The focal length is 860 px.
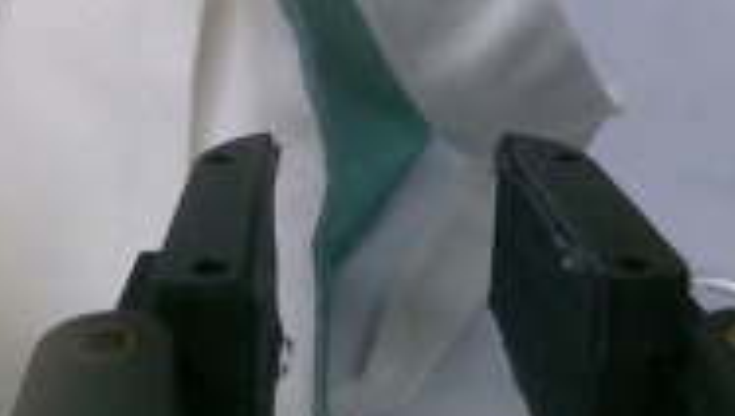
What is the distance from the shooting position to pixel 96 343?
71 millimetres

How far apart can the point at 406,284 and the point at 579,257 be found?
15.8cm

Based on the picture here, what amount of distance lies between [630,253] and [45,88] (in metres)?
0.127

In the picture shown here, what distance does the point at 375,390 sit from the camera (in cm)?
22.7

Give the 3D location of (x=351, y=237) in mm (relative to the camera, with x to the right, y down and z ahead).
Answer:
(-5, 8, 238)

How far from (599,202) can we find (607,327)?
0.054ft

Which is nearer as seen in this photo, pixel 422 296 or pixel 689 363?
pixel 689 363

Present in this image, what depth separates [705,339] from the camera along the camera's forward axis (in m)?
0.073

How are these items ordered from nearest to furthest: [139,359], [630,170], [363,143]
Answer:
[139,359] < [363,143] < [630,170]

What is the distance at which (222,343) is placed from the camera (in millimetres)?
76

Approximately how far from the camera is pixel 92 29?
0.165 meters

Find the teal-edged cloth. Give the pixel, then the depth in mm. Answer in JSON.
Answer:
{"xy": [112, 76], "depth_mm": 164}

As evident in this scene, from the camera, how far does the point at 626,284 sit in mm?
76

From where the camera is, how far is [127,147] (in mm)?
163

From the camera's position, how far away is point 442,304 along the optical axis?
0.768 feet

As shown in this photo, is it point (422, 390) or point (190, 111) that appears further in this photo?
point (422, 390)

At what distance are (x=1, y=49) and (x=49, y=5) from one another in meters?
0.013

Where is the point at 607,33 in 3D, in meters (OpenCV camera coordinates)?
(0.073, -0.054, 0.262)
